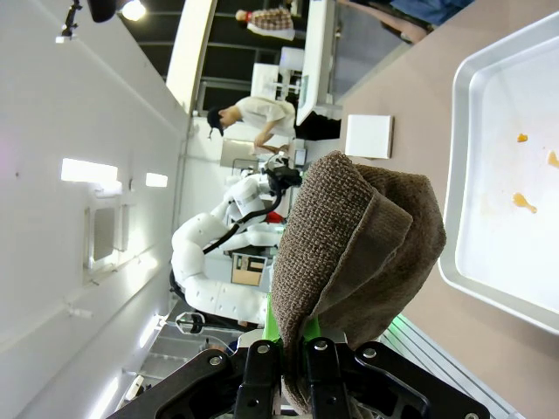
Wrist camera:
> What's the camera depth reading for point [533, 140]?
~28.9 centimeters
> In the actual world, point [347, 216] is how far from the towel at [349, 253]?
~1.3 centimeters
> What's the range from the camera to the towel at [349, 253]?
~10.6 centimeters
